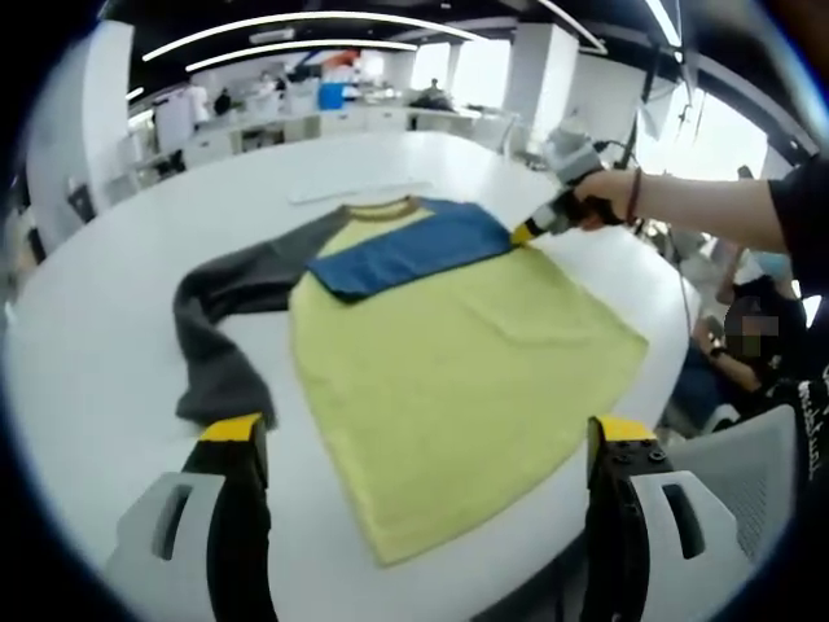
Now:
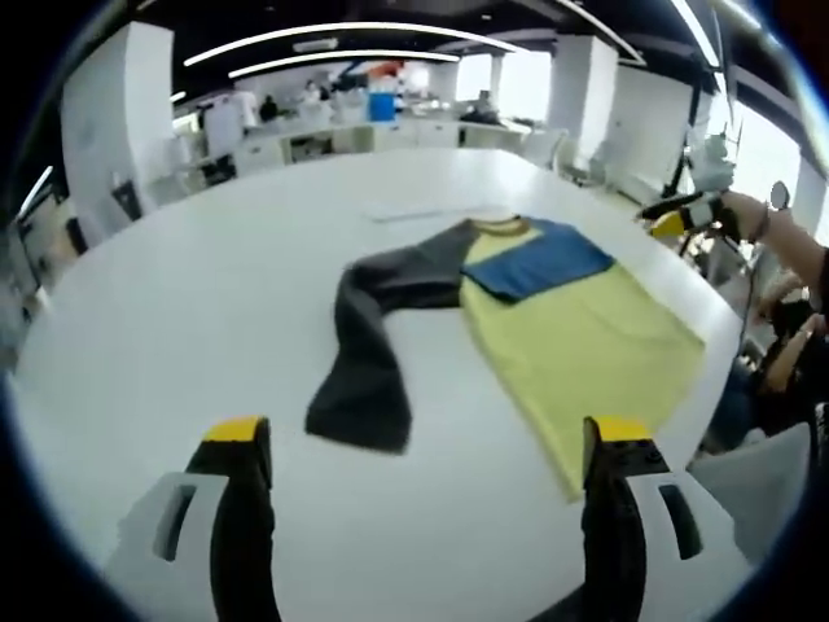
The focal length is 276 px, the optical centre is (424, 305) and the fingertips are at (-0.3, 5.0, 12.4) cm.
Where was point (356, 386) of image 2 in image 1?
[216, 392]
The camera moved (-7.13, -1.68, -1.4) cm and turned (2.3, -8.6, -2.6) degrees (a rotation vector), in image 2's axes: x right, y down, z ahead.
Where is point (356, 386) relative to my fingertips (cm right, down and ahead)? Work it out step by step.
In image 1: (216, 392)
Lens distortion: too large to triangulate
Depth by eye ≈ 22.8 cm
Right of the camera ≈ -5.9 cm
Down from the camera ≈ 7.1 cm
Offset = (right, down, depth) - fingertips = (-5.9, 7.1, 22.8) - (-0.3, 5.0, 12.4) = (-5.6, 2.1, 10.4) cm
Would closing now pinch that exact spot? no
